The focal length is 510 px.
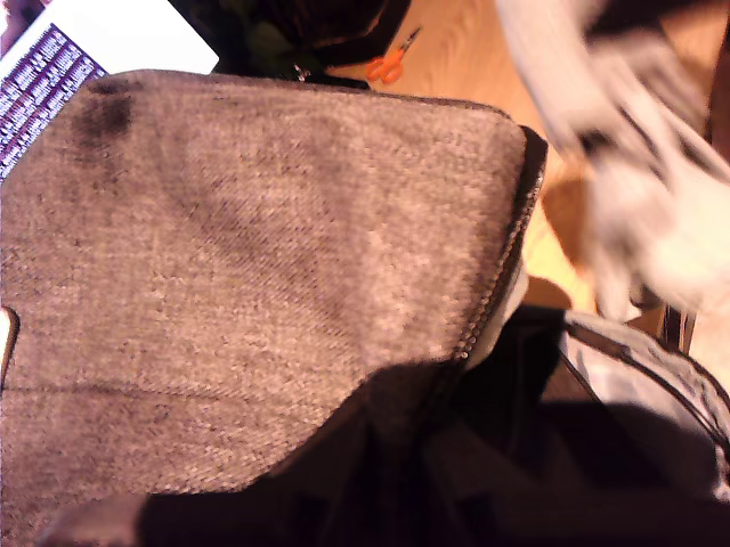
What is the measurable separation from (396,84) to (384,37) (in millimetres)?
98

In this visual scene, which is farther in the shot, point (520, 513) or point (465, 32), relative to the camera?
point (465, 32)

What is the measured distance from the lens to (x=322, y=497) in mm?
75

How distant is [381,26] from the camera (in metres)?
0.644

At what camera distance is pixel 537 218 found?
421mm

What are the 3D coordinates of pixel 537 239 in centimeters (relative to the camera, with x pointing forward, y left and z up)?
(41.2, -13.2, 3.2)

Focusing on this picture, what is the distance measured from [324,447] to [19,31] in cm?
51.5

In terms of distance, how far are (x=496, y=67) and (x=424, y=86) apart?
0.079 m

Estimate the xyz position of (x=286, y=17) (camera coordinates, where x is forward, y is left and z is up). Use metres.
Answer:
(0.652, 0.108, 0.330)

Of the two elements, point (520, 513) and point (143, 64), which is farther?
point (143, 64)

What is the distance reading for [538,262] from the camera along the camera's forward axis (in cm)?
40.1

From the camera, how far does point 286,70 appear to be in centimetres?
65.3

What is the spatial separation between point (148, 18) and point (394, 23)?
290 mm

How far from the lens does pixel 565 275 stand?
15.22 inches

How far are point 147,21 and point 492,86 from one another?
1.145 ft

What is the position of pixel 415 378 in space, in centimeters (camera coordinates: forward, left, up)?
(10.1, -0.8, -1.9)

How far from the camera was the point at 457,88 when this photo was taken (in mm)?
540

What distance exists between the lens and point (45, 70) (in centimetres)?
45.9

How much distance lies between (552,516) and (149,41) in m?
0.589

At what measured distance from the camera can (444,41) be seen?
23.03 inches
